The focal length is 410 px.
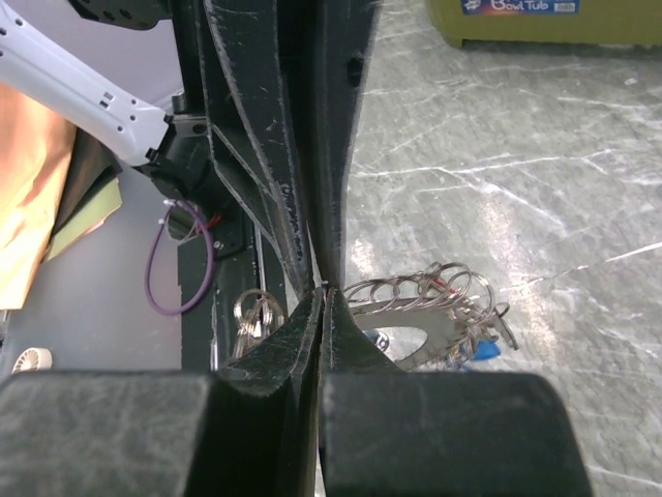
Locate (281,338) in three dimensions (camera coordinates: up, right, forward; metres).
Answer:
(-0.022, -0.014, 0.097)

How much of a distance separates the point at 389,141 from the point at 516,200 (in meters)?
0.18

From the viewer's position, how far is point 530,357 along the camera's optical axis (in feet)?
1.20

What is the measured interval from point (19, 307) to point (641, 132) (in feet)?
2.92

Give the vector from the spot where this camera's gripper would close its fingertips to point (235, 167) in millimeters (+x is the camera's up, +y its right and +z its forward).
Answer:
(52, -39, 26)

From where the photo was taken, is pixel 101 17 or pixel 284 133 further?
pixel 101 17

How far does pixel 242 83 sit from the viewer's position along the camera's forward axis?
0.401 feet

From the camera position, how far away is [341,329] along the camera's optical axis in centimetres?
10.2

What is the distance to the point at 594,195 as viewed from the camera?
39.8cm

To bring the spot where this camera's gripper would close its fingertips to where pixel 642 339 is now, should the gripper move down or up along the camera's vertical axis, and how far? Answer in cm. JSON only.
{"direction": "down", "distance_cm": 6.0}

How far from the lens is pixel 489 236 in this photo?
424 millimetres

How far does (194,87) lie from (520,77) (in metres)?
0.44

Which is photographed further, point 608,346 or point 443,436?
point 608,346

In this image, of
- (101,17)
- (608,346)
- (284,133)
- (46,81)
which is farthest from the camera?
(46,81)

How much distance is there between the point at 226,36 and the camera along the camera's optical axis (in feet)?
0.38

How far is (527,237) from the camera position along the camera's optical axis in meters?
0.41

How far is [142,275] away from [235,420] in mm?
633

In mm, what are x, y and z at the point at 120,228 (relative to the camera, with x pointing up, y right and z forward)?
(30, -362, 671)

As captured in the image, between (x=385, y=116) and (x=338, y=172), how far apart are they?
43.2 centimetres

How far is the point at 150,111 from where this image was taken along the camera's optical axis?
45.5 cm

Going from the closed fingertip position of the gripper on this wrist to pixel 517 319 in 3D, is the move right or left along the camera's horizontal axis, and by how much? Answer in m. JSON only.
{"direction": "right", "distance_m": 0.175}

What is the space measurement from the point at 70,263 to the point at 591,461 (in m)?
0.77

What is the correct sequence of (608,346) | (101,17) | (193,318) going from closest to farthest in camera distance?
(101,17)
(608,346)
(193,318)

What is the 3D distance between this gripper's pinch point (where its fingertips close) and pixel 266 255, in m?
0.40

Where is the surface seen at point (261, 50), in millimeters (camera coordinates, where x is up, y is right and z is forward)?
(58, -23, 119)

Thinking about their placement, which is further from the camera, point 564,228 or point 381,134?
point 381,134

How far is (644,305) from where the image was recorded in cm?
34.7
